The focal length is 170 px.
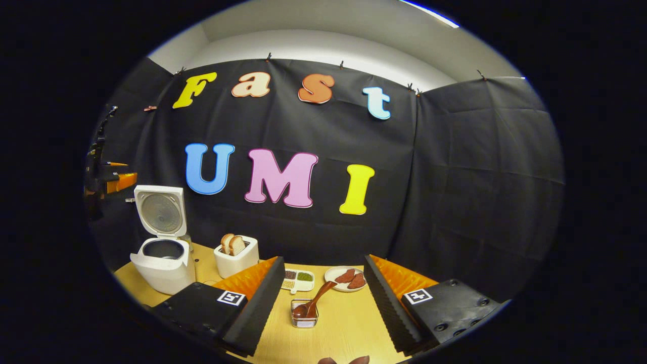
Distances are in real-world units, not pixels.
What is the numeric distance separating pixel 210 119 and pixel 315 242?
102.0cm

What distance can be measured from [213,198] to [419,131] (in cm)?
141.5

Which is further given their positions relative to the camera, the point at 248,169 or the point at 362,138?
the point at 362,138

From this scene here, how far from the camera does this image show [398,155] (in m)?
0.922

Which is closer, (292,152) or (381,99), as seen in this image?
(292,152)

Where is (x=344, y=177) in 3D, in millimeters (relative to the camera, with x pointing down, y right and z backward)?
(-53, 109, -860)

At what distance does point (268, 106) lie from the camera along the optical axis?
2.497 feet

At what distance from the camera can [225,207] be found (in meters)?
0.769

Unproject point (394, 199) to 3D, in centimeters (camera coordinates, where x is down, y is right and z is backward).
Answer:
(9.4, 43.3, -92.6)

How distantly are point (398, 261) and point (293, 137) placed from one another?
3.459ft

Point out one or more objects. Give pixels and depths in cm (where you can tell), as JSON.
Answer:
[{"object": "toaster", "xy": [236, 260], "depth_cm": 46.7}, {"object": "yellow counter", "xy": [349, 318]}, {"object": "wooden spoon", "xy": [316, 300], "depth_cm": 34.9}, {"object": "chopstick holder", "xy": [304, 321]}, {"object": "divided grain tray", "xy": [298, 279], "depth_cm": 57.4}, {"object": "small plate", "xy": [349, 279], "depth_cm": 59.4}]

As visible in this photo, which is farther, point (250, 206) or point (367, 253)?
point (367, 253)

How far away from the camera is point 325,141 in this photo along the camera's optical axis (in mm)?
832

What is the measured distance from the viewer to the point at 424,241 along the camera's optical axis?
0.739 meters

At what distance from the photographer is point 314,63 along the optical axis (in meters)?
0.823

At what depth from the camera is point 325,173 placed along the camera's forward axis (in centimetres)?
84.1

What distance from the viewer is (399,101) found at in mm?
949

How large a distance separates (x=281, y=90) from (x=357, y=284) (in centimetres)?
118.5
